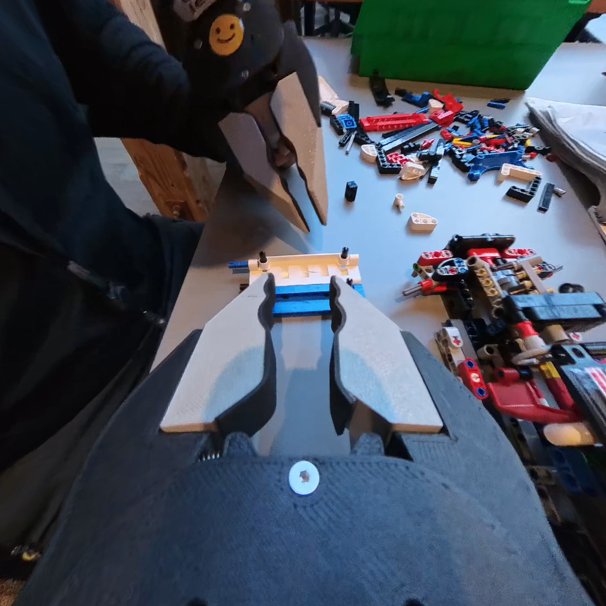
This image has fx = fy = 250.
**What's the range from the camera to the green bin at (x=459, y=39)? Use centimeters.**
The green bin at (x=459, y=39) sits about 36.5cm away.

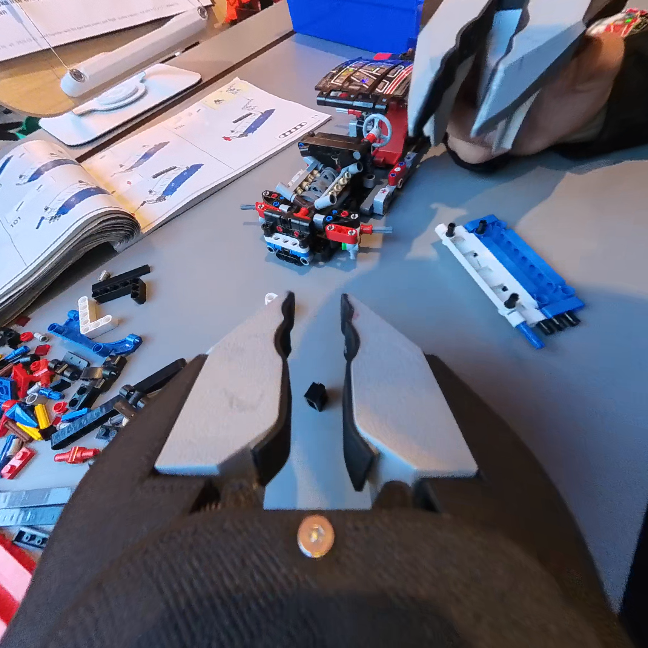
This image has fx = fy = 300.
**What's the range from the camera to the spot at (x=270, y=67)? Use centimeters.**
The spot at (x=270, y=67) sits about 45.8cm away.

